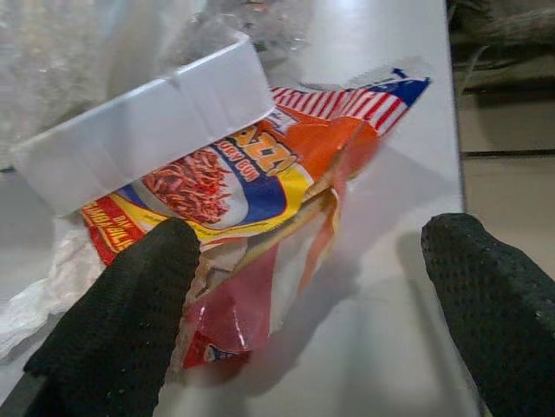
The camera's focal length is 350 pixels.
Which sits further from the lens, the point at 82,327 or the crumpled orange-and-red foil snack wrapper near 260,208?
the crumpled orange-and-red foil snack wrapper near 260,208

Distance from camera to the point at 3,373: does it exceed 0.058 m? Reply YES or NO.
YES

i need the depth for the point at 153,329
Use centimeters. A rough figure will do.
roughly 7 cm

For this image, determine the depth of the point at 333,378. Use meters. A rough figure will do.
roughly 0.10 m

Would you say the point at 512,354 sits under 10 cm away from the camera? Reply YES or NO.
YES

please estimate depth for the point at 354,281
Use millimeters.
roughly 116 mm

